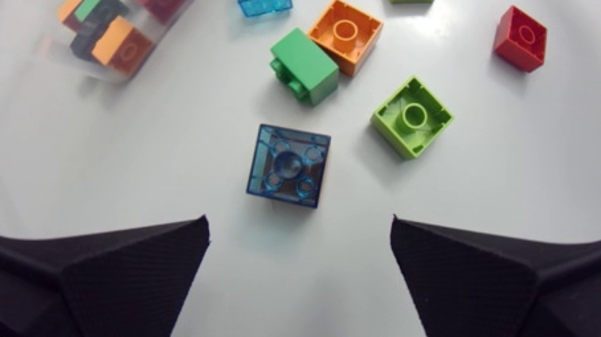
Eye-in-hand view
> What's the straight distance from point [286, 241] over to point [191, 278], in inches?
3.1 inches.
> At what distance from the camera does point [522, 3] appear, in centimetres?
15.8 centimetres.
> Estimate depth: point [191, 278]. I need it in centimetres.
9.5 centimetres.
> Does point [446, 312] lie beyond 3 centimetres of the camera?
Yep.
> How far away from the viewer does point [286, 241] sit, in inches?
6.6 inches.
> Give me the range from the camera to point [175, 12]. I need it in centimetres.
17.6 centimetres.
